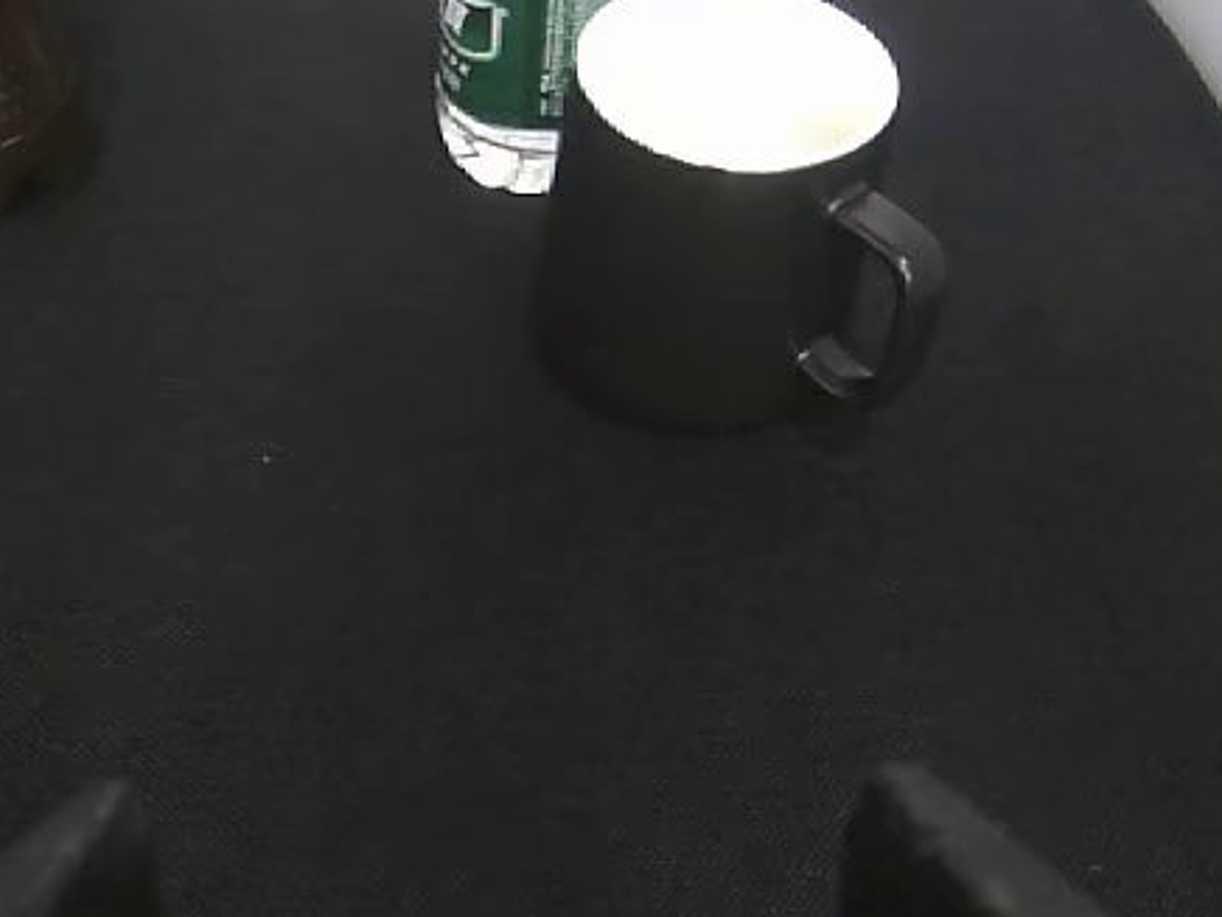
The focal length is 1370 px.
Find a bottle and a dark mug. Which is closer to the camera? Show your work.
Bottle: pixel (508, 26), depth: about 36.0 cm
Dark mug: pixel (716, 222), depth: about 29.9 cm
Comparison: 29.9 < 36.0
Answer: dark mug
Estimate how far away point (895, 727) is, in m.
0.29
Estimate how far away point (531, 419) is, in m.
0.34
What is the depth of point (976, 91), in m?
0.42
